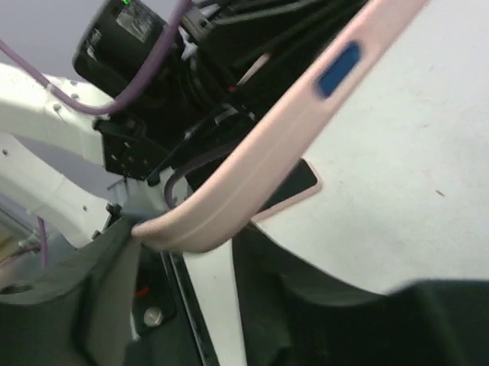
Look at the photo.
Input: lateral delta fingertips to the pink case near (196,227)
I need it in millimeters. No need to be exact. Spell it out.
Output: Right: four millimetres
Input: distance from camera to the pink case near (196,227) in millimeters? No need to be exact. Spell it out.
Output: Ninety-two millimetres
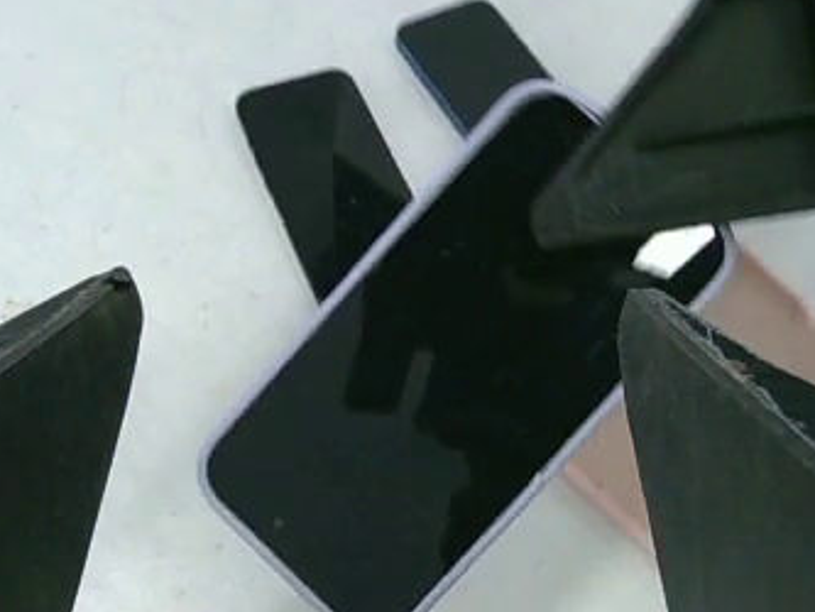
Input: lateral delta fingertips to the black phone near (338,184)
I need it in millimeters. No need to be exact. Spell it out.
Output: Left: thirty-five millimetres
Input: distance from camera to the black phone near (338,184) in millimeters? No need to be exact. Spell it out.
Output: Five hundred twenty-four millimetres
